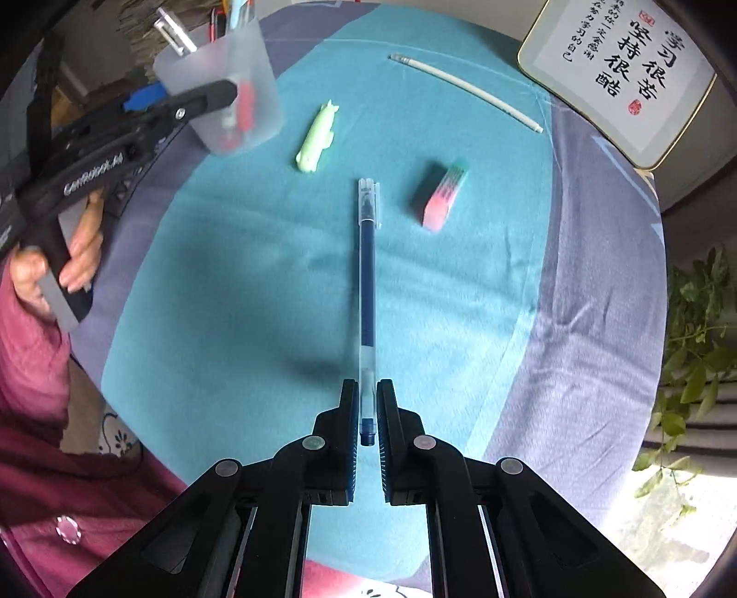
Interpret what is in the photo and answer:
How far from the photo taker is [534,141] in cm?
16.9

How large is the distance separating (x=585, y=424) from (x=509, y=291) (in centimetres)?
10.1

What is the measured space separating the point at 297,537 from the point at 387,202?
6.40 inches

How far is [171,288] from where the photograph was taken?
15.2 centimetres

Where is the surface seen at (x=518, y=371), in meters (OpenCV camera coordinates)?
(0.084, 0.031, 0.137)

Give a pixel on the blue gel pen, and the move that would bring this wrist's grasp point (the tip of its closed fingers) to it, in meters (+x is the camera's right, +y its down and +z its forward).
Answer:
(367, 258), offset (0.000, -0.066, 0.018)

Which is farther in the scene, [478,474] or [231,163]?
[231,163]

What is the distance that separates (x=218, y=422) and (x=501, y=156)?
0.834 feet

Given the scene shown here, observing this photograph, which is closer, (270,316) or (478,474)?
(478,474)

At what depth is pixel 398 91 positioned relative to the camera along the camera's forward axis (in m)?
0.180

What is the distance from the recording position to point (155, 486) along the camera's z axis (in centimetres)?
13.0

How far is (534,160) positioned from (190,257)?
254 millimetres

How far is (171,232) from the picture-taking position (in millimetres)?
159

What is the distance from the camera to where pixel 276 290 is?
0.149 metres

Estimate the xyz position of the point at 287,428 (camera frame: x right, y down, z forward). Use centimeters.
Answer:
(-4.1, 6.0, 13.6)

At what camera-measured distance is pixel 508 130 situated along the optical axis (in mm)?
171

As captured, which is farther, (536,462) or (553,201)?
(553,201)

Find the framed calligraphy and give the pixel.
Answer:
(617, 69)

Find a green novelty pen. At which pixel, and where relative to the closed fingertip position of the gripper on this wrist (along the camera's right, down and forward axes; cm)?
(317, 138), offset (-3.3, -15.2, 3.0)

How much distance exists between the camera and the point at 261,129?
6.38 inches

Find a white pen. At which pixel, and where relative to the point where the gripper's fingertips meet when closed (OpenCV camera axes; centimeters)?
(468, 89), offset (8.8, -23.2, 4.8)
